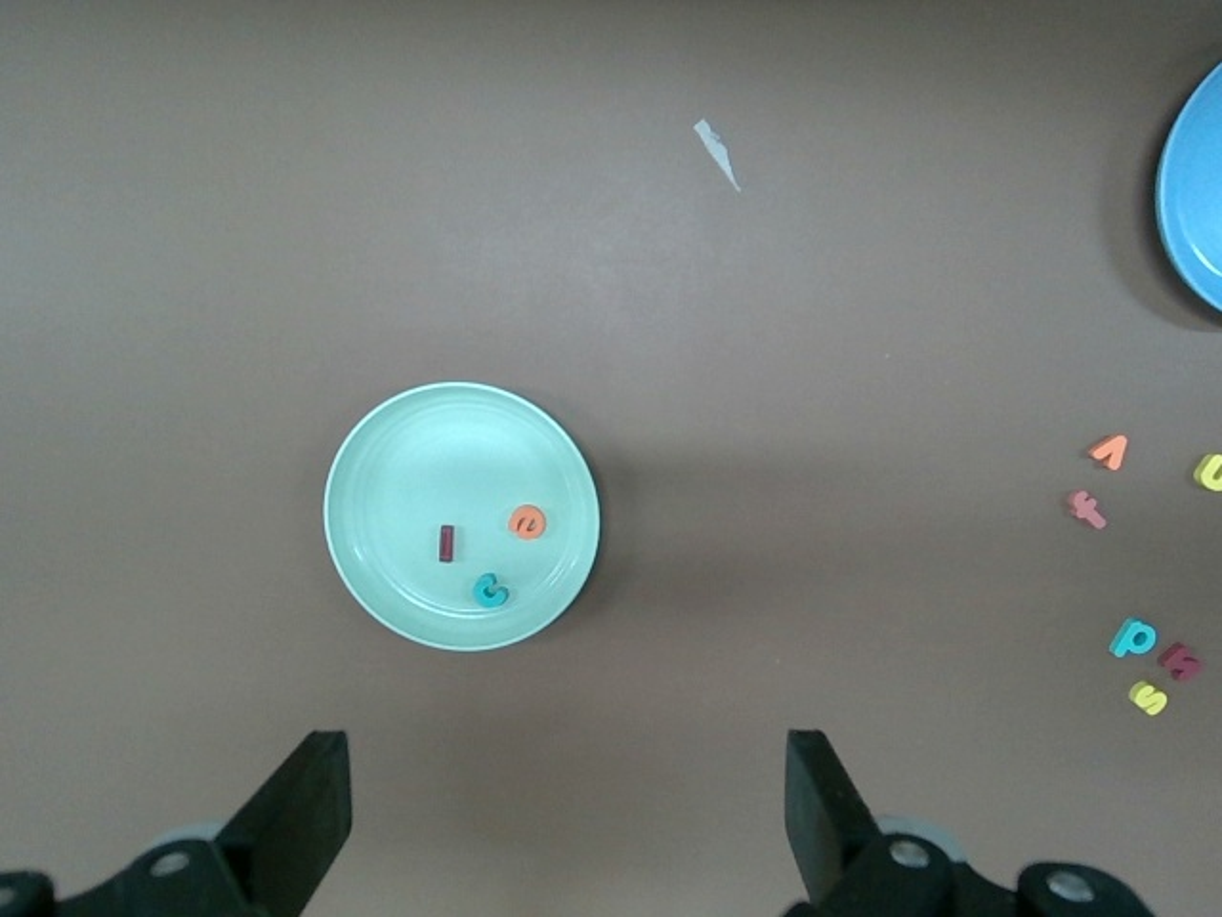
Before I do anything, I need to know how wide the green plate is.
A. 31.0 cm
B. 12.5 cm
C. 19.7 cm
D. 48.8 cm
C
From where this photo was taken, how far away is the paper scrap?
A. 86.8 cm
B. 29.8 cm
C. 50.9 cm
C
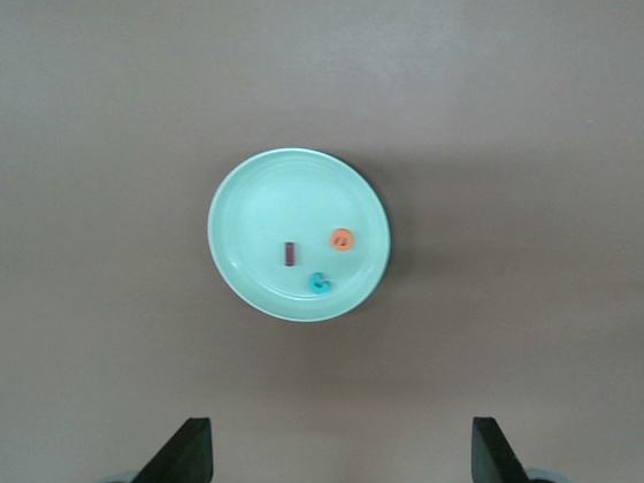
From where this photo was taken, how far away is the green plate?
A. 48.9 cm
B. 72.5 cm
A
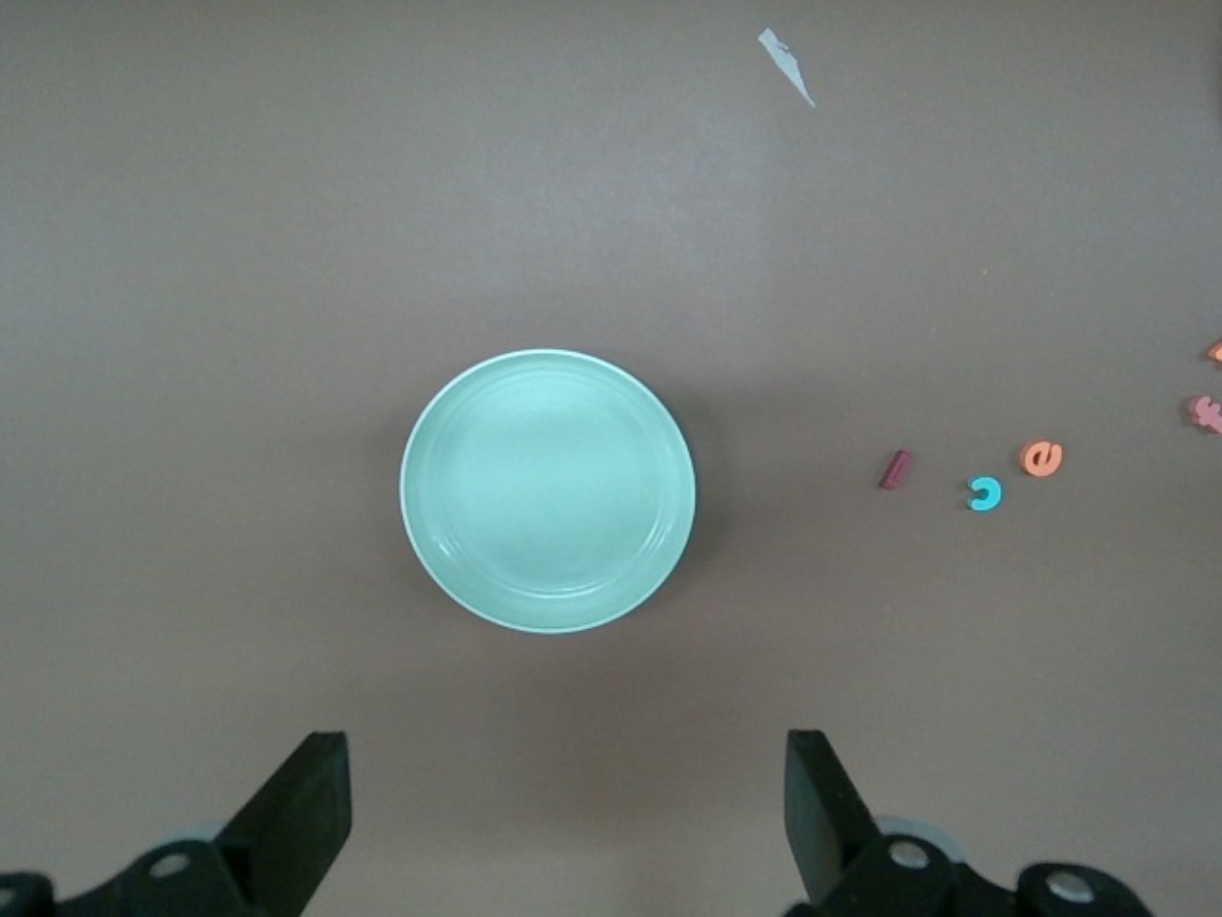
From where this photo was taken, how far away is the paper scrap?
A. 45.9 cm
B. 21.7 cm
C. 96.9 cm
A
